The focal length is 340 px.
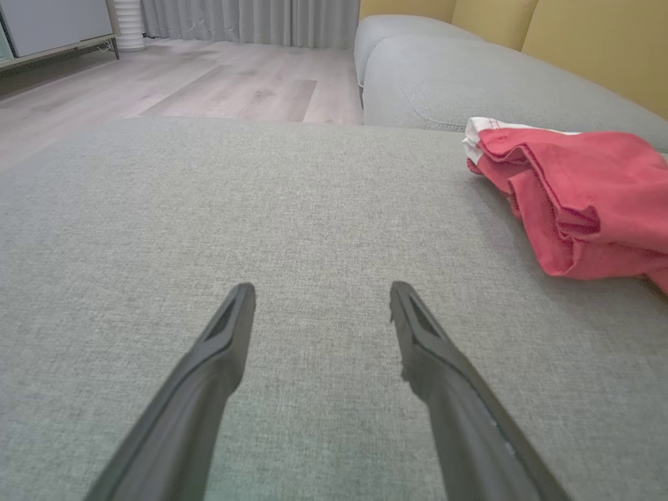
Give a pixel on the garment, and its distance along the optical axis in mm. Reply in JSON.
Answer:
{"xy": [613, 209], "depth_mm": 164}

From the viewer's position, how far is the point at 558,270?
6.96 inches

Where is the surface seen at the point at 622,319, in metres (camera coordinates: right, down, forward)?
(0.147, 0.035, 0.173)

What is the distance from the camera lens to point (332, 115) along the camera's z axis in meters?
1.638

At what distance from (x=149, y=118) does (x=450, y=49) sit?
0.961m

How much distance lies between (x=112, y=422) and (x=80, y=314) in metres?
0.061

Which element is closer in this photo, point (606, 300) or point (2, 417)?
point (2, 417)

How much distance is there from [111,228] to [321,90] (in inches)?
78.90

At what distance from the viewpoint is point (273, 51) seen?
297.4cm

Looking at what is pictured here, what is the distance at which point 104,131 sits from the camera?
358mm

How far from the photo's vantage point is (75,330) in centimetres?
14.9

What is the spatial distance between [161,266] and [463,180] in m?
0.226

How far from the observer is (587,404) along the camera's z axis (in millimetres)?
140

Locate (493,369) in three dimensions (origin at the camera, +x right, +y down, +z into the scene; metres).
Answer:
(0.070, 0.052, 0.149)

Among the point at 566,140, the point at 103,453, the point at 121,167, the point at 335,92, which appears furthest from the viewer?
the point at 335,92

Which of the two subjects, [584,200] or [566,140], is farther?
[566,140]

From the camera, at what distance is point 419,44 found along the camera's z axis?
111.7cm

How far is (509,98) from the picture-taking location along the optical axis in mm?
626

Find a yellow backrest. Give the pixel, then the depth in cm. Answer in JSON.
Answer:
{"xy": [641, 56], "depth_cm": 81.6}
